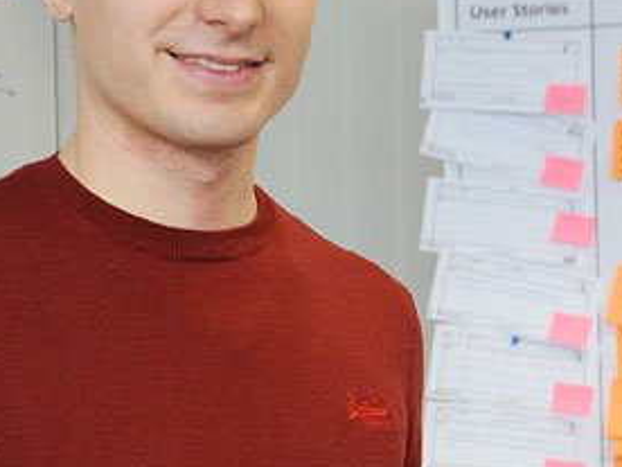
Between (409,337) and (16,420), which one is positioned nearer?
(16,420)

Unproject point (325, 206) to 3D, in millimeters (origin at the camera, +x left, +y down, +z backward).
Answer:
(-27, -48, -3255)

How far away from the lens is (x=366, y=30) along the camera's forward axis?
10.6 feet

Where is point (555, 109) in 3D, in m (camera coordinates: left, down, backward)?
(-0.37, -0.19, -2.75)

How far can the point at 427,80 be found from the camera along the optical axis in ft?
9.22

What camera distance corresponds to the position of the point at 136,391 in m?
1.12

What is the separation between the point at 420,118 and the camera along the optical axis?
321 cm

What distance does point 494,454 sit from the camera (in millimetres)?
2755

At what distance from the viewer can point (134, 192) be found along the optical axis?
118 centimetres

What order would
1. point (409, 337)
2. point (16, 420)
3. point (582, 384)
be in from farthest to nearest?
1. point (582, 384)
2. point (409, 337)
3. point (16, 420)

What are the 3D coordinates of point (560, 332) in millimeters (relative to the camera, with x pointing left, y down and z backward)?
(-375, 150, -2731)

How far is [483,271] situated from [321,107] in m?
0.61

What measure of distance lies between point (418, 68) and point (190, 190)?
2055mm

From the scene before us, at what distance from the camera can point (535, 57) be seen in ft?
9.11

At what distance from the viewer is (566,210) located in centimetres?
275

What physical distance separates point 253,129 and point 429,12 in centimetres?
209

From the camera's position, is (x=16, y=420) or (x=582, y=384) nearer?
(x=16, y=420)

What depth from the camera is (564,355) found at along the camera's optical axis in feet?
9.00

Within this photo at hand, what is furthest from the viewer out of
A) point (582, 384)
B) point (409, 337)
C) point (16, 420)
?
point (582, 384)

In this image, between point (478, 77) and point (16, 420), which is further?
point (478, 77)

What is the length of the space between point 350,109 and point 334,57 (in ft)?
0.32

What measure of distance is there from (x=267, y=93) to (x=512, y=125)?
1.67 metres

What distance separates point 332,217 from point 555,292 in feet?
2.02
